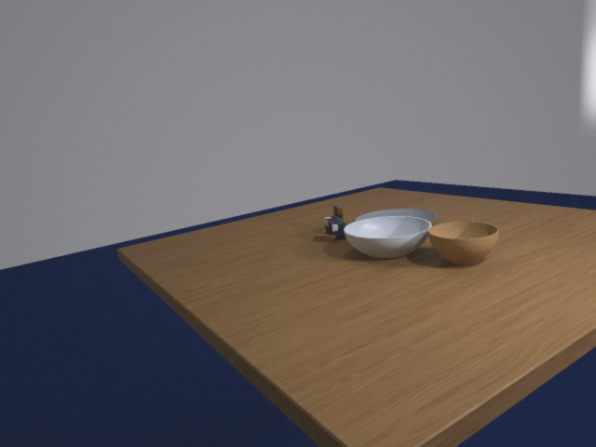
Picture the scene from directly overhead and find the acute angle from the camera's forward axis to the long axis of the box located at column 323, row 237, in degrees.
51°
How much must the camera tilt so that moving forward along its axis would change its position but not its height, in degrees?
13°
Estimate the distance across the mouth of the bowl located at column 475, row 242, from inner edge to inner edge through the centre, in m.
0.113 m
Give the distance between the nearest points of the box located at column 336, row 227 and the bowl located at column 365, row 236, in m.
0.053 m
